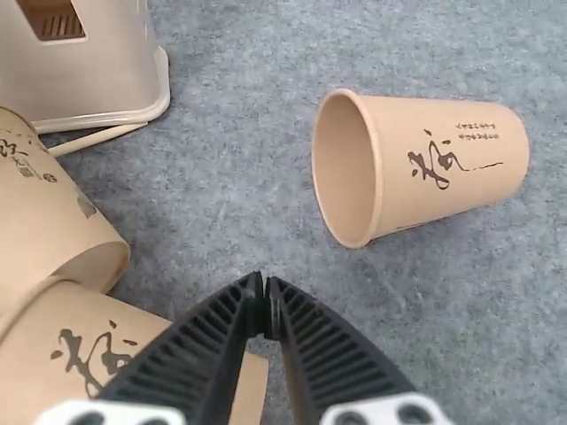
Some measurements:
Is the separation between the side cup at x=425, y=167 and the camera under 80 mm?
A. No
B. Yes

A

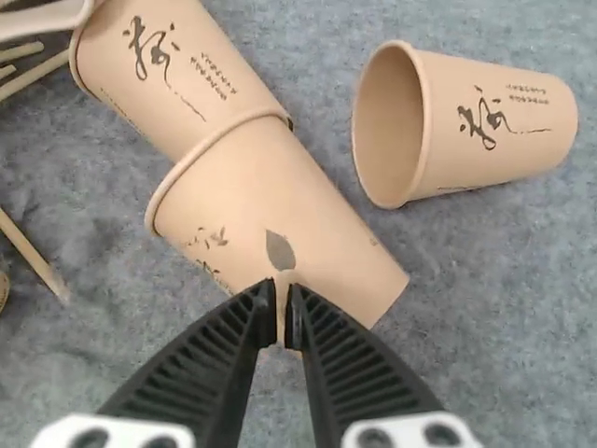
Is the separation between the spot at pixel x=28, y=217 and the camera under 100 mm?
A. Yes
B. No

B

